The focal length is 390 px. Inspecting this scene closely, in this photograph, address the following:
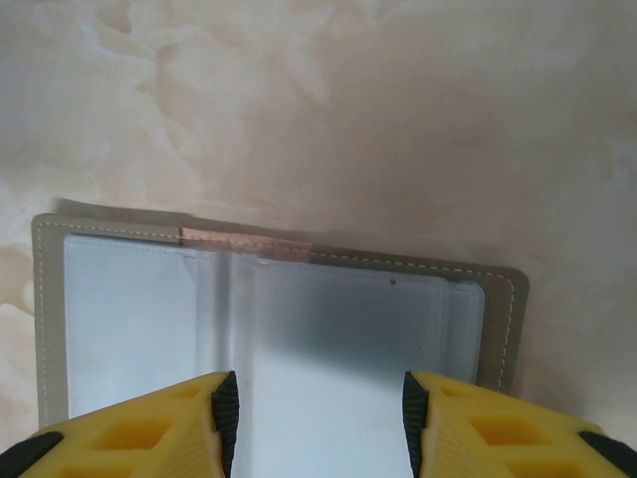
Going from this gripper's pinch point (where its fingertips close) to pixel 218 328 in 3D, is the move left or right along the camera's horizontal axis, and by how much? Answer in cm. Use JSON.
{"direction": "left", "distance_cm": 3.1}

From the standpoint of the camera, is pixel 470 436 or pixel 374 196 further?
pixel 374 196

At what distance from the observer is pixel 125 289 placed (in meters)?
0.13

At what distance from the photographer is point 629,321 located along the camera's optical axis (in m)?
0.10

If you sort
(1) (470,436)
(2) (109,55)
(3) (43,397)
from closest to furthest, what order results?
(1) (470,436) → (2) (109,55) → (3) (43,397)

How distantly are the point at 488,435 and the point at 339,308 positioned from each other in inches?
1.93

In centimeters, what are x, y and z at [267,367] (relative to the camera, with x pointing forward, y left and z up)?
(11.6, 1.5, -3.7)

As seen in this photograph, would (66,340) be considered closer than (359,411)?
No

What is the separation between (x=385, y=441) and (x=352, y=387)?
0.70 inches

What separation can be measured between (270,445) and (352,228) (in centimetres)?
7.1

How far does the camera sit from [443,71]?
101 mm

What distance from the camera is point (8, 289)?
0.494ft

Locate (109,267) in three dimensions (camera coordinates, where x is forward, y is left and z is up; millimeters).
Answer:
(127, 68, -8)

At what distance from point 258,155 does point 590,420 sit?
4.59 inches

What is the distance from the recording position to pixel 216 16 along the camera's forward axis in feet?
0.38

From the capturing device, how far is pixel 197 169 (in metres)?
0.12

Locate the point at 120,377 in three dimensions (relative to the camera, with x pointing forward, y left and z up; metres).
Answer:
(0.131, 0.067, -0.046)

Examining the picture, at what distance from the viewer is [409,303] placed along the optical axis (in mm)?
108

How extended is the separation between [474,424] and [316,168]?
0.07 meters

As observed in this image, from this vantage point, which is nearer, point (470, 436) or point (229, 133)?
point (470, 436)

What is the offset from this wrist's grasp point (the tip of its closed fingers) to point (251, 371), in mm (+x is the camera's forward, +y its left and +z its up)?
(24, 21, -3)

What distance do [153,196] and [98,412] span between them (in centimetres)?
7.5

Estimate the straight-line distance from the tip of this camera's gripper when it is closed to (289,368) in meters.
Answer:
0.02

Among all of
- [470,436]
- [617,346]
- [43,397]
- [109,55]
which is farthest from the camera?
[43,397]

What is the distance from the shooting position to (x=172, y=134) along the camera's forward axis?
124 millimetres

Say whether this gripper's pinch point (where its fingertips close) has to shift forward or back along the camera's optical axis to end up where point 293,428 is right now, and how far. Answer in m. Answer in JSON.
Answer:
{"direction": "forward", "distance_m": 0.023}

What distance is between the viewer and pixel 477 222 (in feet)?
0.34
